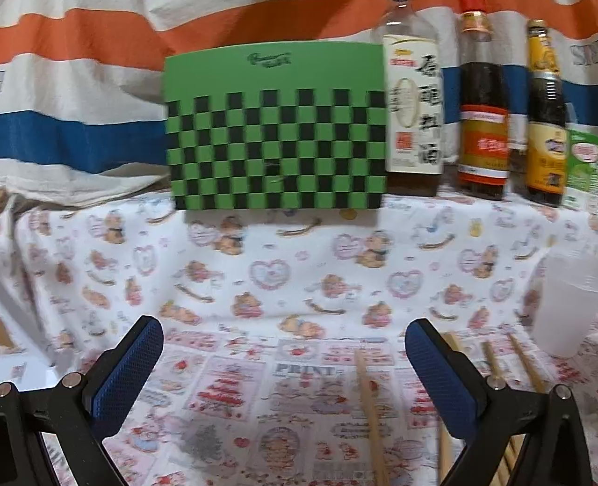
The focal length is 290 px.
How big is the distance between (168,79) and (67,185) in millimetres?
173

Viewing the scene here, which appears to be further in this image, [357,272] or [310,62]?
[357,272]

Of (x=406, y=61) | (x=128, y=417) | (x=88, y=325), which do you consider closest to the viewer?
(x=128, y=417)

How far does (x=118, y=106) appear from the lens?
24.0 centimetres

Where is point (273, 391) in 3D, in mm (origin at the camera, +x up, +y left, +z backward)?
(-126, 20, -220)

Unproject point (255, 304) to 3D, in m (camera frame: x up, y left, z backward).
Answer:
(-0.061, 0.042, -0.277)

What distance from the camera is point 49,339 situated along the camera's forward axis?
0.888 ft

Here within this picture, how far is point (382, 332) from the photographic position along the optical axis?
28.9cm

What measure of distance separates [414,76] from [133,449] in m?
0.393

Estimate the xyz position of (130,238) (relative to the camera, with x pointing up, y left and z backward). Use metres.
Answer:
(0.003, 0.173, -0.260)

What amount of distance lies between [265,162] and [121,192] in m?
0.189

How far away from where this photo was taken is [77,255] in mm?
271

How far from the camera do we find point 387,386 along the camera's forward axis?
22.2 centimetres

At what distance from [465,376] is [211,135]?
8.52 inches

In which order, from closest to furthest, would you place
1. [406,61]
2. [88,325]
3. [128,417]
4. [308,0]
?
1. [128,417]
2. [406,61]
3. [308,0]
4. [88,325]

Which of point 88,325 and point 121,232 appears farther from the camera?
point 88,325

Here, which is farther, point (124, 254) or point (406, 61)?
point (124, 254)

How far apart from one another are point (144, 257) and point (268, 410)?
0.190 metres

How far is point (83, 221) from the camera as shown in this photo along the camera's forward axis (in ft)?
0.836

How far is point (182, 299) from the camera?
27.8 centimetres

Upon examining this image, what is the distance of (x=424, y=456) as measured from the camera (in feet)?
0.478

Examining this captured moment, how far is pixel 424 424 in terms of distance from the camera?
0.575ft

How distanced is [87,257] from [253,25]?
326 millimetres
